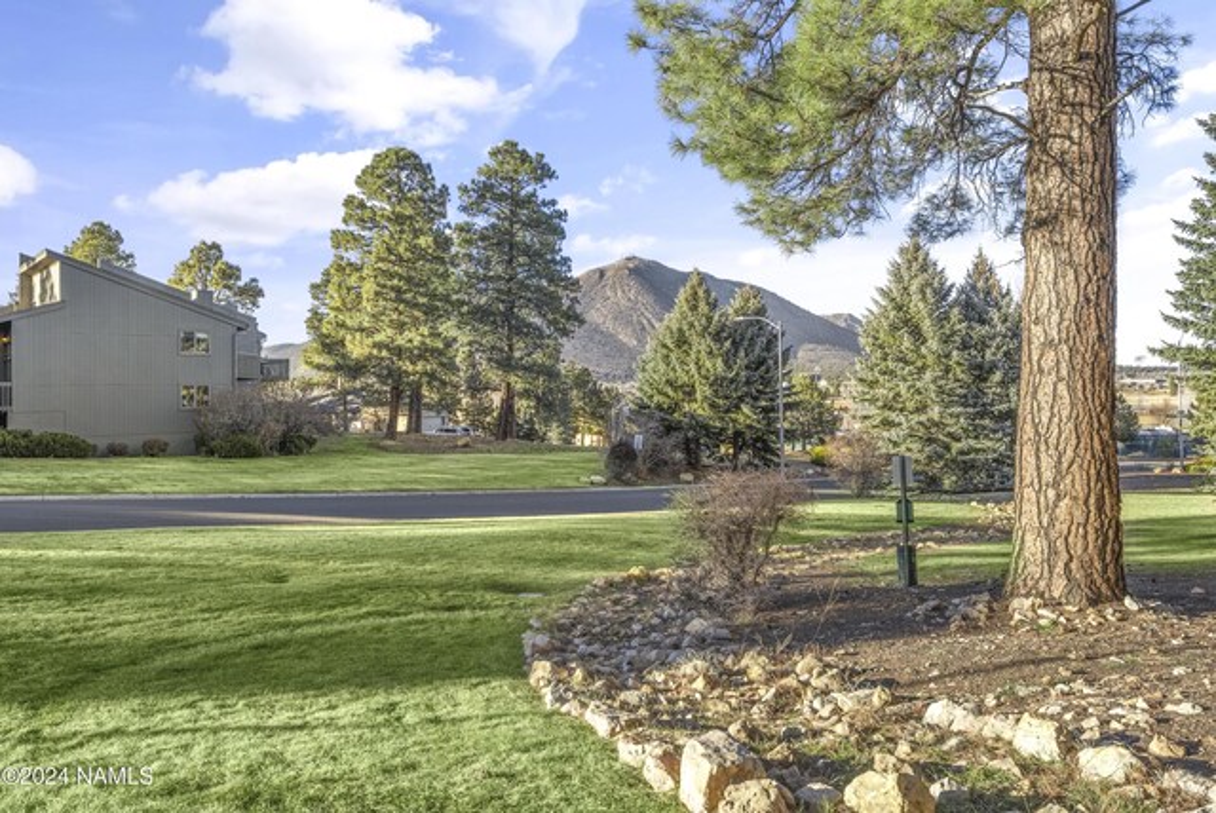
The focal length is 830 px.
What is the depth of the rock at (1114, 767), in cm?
352.5
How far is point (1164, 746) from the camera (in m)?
3.73
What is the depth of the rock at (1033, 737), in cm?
384.6
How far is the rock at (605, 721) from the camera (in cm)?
451.4
